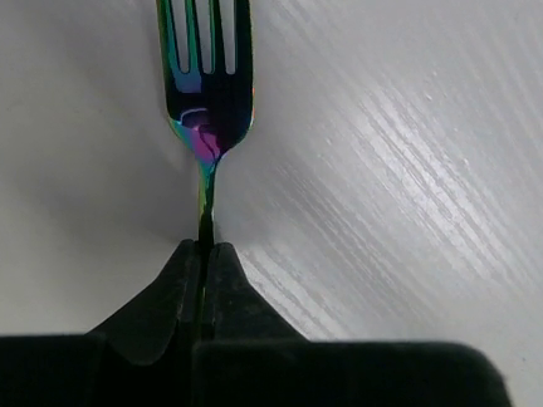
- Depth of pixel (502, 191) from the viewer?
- 0.154 m
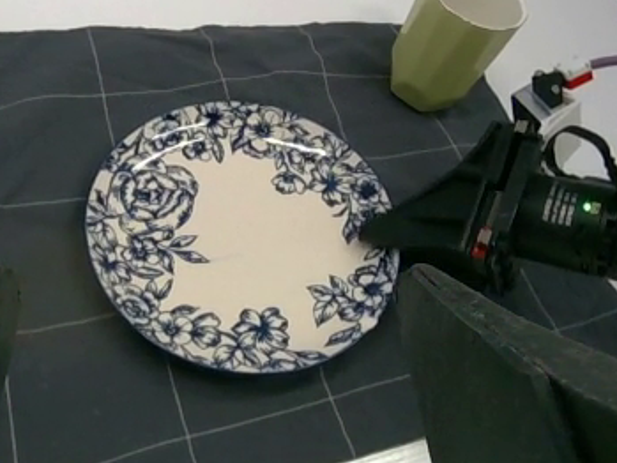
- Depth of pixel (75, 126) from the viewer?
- 0.485 m
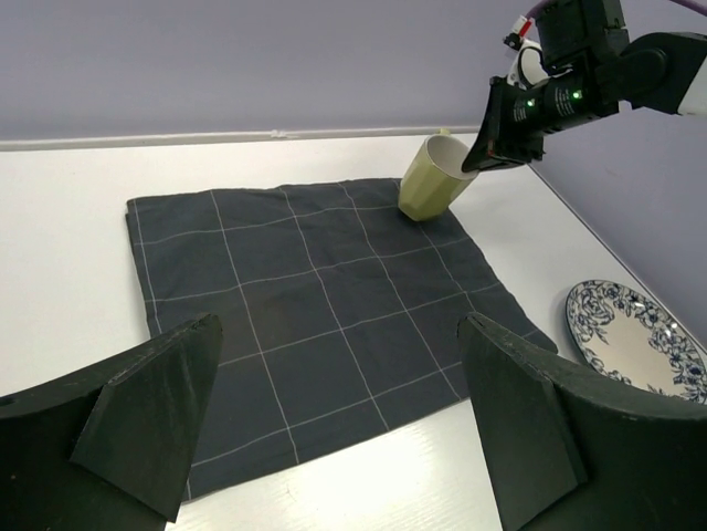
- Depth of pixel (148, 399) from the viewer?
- 0.099 m
